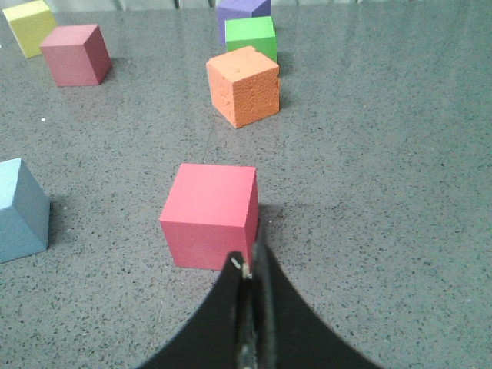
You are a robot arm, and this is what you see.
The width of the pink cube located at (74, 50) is eight centimetres.
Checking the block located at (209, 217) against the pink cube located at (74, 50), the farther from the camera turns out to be the pink cube.
